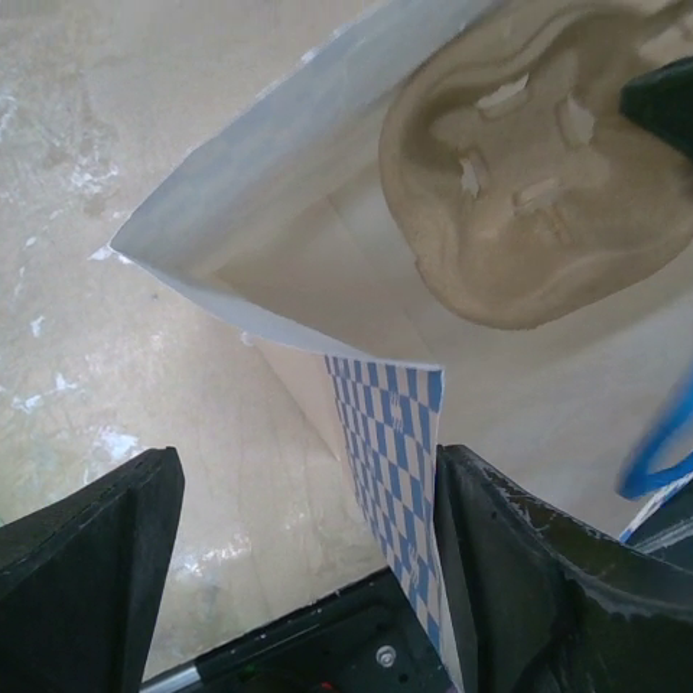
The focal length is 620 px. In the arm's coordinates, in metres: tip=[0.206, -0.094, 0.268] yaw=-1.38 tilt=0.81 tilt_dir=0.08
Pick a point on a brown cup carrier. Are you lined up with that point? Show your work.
Brown cup carrier: at (545, 201)
Spot straight below the gripper: (280, 380)
Gap right in the picture ~ 0.099 m
Gap up in the picture ~ 0.081 m
Picture right, in the arm's axes = (cos(yaw), sin(yaw)) = (cos(-1.38), sin(-1.38)) = (0.190, -0.982)
Picture up, in the arm's axes = (-sin(yaw), cos(yaw)) = (0.982, 0.190)
Move = gap right * picture right + gap up * picture up = 0.099 * (0.190, -0.982) + 0.081 * (0.982, 0.190) = (0.098, -0.082) m
Target = tip + move = (0.206, -0.094) + (0.098, -0.082) = (0.304, -0.176) m
Distance to move = sqrt(0.098**2 + (-0.082)**2) = 0.128 m
Lined up (within 0.02 m)? 0.128 >= 0.02, so no
